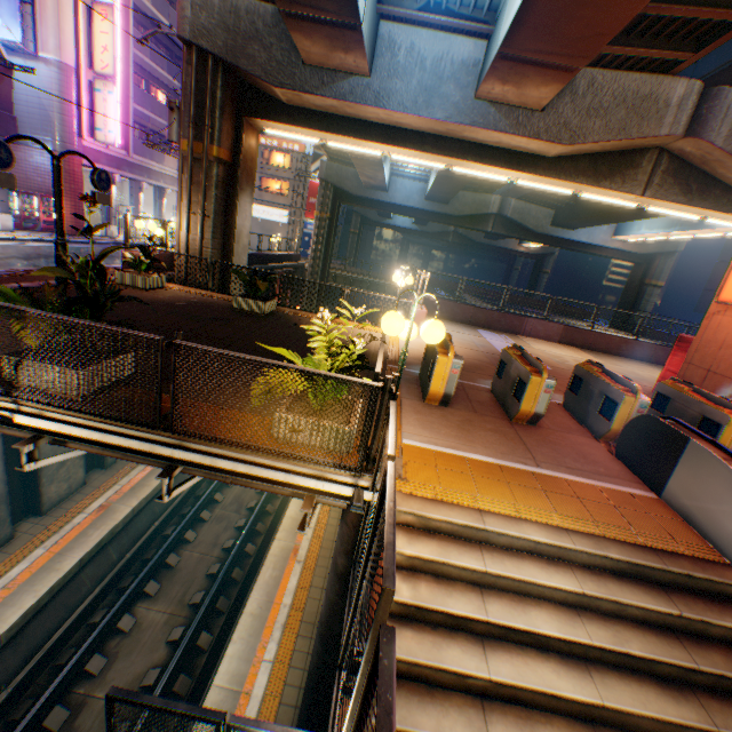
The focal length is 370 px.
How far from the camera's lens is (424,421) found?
6.39 metres

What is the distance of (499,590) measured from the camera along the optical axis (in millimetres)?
3871

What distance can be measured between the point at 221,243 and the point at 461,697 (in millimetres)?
14863

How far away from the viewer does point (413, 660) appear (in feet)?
10.8

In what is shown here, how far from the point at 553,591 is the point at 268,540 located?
1121 centimetres

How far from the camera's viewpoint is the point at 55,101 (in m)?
20.3

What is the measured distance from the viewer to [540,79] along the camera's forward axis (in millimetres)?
9609

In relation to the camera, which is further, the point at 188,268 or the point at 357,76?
the point at 188,268

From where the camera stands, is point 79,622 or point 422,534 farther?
point 79,622

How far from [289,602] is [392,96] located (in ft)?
48.8

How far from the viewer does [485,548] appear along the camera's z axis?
13.4ft

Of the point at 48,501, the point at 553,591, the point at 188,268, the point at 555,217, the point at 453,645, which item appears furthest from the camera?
the point at 555,217

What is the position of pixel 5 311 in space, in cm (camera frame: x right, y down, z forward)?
(-411, -62, 417)

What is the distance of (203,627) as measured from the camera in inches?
377

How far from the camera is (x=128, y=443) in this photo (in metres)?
4.57

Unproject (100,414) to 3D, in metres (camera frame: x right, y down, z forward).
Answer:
(-3.26, 0.60, 4.48)

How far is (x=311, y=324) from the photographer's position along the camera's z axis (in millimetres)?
11812

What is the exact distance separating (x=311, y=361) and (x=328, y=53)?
34.1 ft

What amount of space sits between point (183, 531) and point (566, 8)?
16.6 meters

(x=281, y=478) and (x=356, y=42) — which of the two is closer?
(x=281, y=478)

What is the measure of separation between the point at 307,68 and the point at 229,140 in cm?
368

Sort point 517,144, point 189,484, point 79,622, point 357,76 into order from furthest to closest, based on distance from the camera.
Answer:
point 517,144 → point 357,76 → point 79,622 → point 189,484

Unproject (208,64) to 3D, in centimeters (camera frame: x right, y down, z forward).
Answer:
(-508, -973, 1182)
